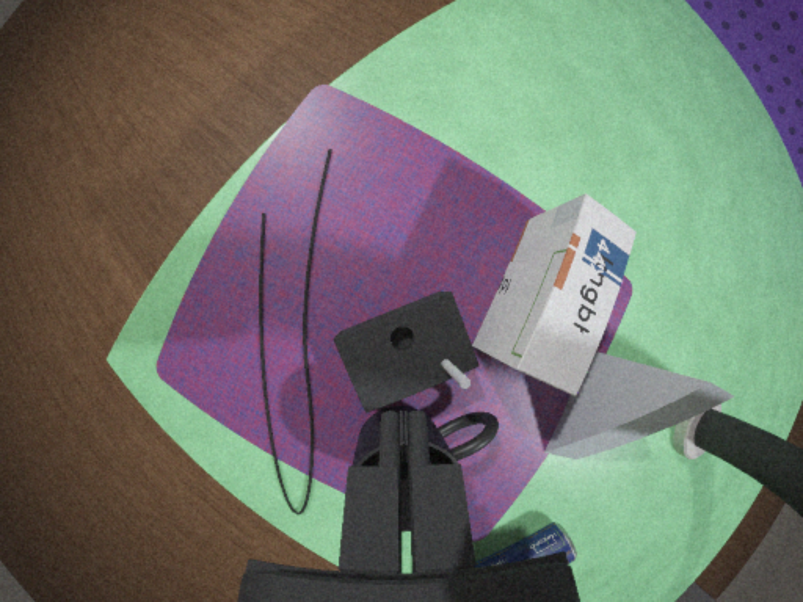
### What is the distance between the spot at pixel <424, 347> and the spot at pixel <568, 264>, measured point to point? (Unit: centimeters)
10

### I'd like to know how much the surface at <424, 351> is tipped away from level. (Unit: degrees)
0

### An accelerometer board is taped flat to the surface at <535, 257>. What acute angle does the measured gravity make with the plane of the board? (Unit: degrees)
0

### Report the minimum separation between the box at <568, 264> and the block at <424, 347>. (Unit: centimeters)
1

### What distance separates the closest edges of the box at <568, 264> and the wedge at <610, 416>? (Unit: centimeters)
6

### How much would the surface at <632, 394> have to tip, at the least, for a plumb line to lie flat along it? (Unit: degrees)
0

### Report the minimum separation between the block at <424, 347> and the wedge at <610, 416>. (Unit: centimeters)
12

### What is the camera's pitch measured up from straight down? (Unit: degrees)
5

